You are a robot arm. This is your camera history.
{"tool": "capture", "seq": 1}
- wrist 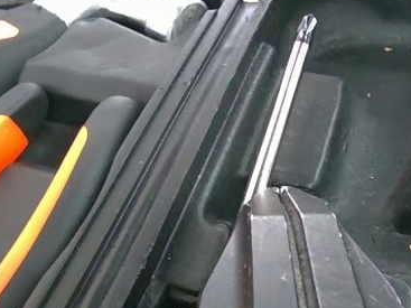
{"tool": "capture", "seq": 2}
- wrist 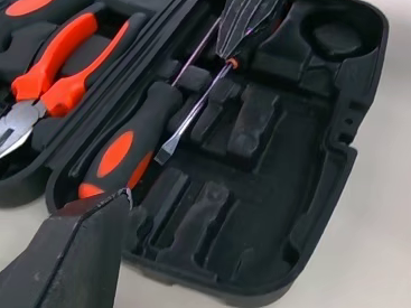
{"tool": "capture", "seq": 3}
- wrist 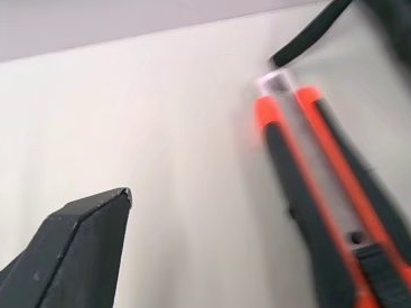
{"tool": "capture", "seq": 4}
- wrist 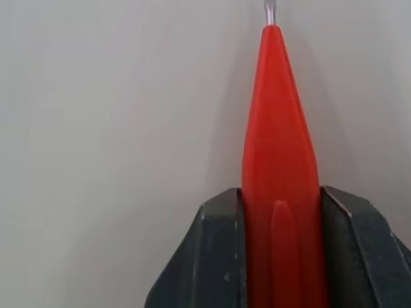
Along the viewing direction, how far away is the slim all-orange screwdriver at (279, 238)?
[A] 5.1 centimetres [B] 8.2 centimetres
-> [B] 8.2 centimetres
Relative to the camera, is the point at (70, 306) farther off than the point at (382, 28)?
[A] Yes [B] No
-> [B] No
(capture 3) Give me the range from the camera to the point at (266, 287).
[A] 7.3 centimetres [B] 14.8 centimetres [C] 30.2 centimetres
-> [B] 14.8 centimetres
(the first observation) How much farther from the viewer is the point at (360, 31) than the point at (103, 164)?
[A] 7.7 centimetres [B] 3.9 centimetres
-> [B] 3.9 centimetres
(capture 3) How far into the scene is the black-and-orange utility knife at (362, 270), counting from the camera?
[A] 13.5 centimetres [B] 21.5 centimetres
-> [A] 13.5 centimetres
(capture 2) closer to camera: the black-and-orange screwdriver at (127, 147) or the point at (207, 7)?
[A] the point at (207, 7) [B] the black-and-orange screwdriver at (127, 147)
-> [B] the black-and-orange screwdriver at (127, 147)
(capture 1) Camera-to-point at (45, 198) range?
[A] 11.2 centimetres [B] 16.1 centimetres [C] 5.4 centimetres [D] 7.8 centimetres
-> [A] 11.2 centimetres
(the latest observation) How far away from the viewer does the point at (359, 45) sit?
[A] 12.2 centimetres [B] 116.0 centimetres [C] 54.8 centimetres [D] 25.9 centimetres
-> [A] 12.2 centimetres
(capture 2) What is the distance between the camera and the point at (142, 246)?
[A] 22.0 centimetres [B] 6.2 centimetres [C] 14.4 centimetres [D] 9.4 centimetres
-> [A] 22.0 centimetres
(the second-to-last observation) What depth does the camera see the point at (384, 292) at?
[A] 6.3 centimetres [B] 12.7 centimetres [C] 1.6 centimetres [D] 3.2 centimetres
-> [B] 12.7 centimetres
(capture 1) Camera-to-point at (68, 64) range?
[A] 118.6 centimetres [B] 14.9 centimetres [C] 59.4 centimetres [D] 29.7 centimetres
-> [B] 14.9 centimetres
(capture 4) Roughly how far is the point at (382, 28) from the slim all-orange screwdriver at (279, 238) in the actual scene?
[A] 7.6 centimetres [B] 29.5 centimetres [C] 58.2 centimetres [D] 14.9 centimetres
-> [A] 7.6 centimetres
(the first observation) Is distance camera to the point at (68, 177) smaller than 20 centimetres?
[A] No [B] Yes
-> [B] Yes
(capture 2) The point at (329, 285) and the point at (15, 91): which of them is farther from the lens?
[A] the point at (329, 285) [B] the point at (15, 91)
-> [B] the point at (15, 91)
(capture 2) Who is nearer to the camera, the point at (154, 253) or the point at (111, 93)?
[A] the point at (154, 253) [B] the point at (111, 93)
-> [A] the point at (154, 253)
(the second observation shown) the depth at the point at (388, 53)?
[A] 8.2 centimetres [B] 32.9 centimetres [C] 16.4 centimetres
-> [B] 32.9 centimetres
